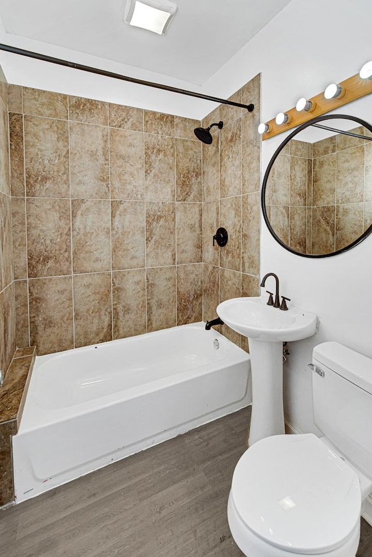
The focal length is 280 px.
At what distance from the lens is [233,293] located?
2357 millimetres

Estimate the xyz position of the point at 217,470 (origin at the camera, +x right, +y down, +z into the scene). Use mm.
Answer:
(179, 1104, 1595)

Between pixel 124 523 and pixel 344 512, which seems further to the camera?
pixel 124 523

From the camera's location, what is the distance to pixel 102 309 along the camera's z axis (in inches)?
95.0

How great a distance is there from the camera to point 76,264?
7.48 ft

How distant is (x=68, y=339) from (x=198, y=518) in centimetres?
157

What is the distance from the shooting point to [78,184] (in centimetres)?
221

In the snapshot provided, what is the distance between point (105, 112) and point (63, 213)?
89 cm

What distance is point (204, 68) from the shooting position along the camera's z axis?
2.32 metres

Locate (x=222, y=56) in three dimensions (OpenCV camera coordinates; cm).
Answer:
(29, -174, 217)

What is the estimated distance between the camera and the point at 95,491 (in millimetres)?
1486

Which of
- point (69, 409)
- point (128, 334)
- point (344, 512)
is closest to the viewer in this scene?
point (344, 512)

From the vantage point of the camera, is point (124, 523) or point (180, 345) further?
point (180, 345)

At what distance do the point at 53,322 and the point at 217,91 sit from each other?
2.39 meters

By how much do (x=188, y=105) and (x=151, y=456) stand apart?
112 inches

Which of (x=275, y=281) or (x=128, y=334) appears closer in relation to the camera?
(x=275, y=281)

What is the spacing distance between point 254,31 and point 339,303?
74.6 inches

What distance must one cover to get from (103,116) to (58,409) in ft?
7.06

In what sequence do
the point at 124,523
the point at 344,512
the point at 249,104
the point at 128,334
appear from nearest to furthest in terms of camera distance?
1. the point at 344,512
2. the point at 124,523
3. the point at 249,104
4. the point at 128,334

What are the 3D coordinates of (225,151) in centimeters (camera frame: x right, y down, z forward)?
(33, -108, 234)

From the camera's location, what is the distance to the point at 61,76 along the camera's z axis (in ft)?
6.87

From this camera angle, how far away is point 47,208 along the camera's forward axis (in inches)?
84.2

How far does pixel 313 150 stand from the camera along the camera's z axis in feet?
5.15
